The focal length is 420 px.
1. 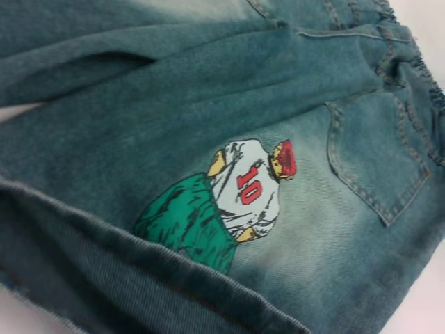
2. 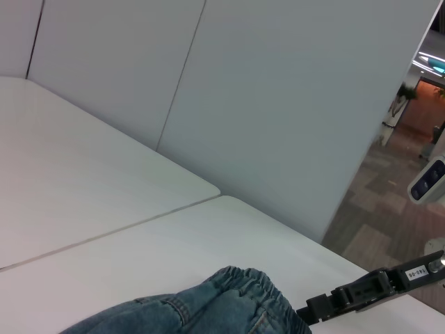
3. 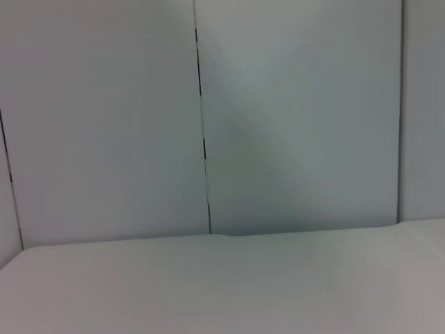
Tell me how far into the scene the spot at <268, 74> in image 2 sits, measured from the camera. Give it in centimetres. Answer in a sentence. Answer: The spot at <268, 74> in image 2 sits 77.4 centimetres from the camera.
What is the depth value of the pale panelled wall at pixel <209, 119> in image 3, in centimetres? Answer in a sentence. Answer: The camera is separated from the pale panelled wall at pixel <209, 119> in image 3 by 77.2 centimetres.
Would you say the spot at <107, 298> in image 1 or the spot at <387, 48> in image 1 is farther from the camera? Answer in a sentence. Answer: Measured from the camera, the farther of the spot at <107, 298> in image 1 and the spot at <387, 48> in image 1 is the spot at <387, 48> in image 1.
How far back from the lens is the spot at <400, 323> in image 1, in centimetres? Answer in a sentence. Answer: The spot at <400, 323> in image 1 appears at a camera distance of 30.5 centimetres.
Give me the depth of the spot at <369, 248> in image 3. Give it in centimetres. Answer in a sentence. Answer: In camera coordinates, the spot at <369, 248> in image 3 has a depth of 76.1 centimetres.
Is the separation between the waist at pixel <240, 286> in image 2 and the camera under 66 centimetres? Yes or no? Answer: Yes
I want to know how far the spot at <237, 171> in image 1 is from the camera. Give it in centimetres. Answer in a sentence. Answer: From the lens, the spot at <237, 171> in image 1 is about 26.3 centimetres away.
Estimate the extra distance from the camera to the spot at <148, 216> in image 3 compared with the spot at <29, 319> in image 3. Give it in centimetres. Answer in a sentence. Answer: Relative to the spot at <29, 319> in image 3, the spot at <148, 216> in image 3 is further back by 23.6 centimetres.
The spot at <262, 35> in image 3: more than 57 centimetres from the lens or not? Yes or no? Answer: Yes
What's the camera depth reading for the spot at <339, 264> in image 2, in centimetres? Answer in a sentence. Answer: From the lens, the spot at <339, 264> in image 2 is about 69.5 centimetres away.
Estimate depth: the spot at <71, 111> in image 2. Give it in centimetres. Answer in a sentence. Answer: The camera's distance to the spot at <71, 111> in image 2 comes out to 92.7 centimetres.
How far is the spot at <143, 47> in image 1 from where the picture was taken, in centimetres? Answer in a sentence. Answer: The distance from the camera to the spot at <143, 47> in image 1 is 23.3 centimetres.
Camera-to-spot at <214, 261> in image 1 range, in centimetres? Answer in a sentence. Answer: The distance between the lens and the spot at <214, 261> in image 1 is 23.1 centimetres.
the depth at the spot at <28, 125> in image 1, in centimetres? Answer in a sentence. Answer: The spot at <28, 125> in image 1 lies at roughly 19.1 centimetres from the camera.
